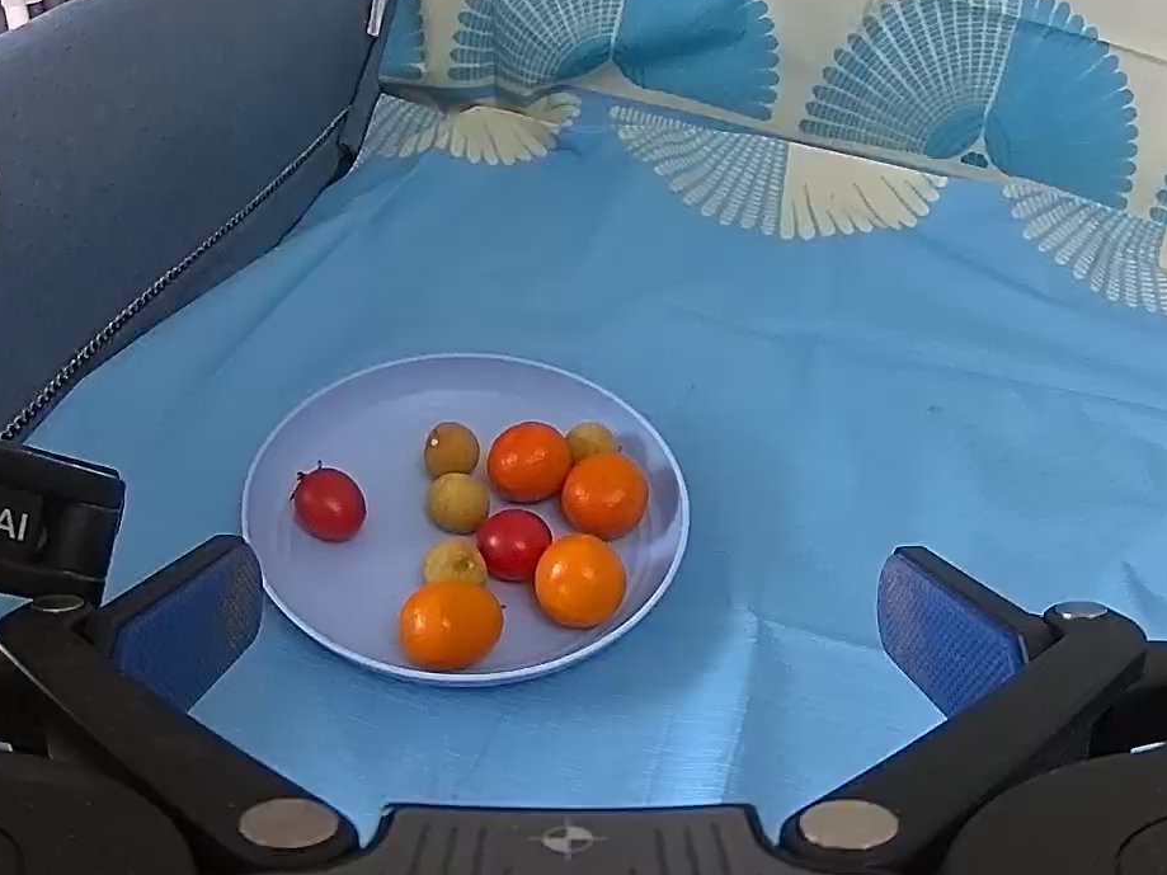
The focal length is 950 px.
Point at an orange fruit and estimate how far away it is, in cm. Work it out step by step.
Position in the image: (578, 583)
Endpoints: (579, 534), (579, 627)
Size in the image = 627 - 534 = 93 px
True size ≈ 3.8 cm
Depth = focal length * true size / size in the image = 950 * 3.8 / 93 = 38.8 cm
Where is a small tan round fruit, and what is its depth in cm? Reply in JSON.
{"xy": [451, 446], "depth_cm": 43.4}
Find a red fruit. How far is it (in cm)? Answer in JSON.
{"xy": [514, 537], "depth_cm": 39.0}
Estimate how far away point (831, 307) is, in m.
0.57
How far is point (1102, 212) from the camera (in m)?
0.62
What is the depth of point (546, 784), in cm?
32.0
